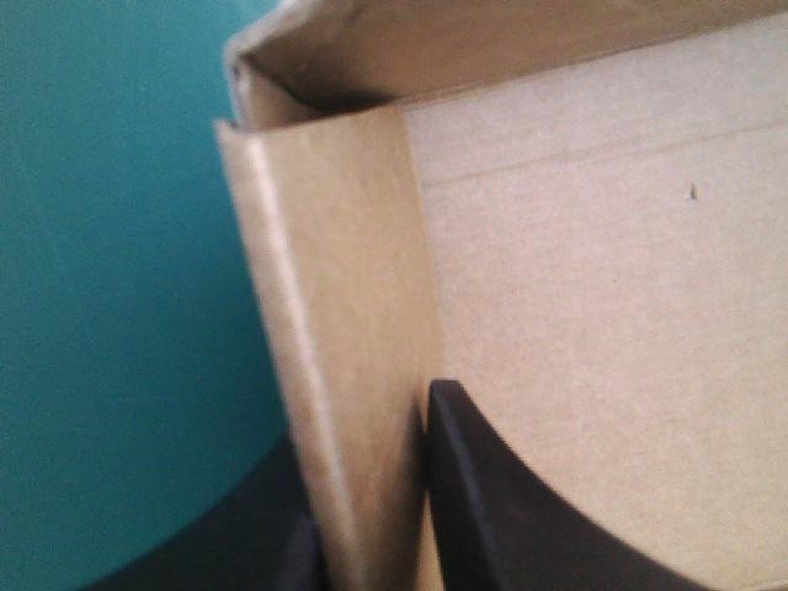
Quick check: the brown cardboard box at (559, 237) or the smooth teal-green table cover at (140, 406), which is closer to the claw?
A: the smooth teal-green table cover B: the brown cardboard box
Answer:
B: the brown cardboard box
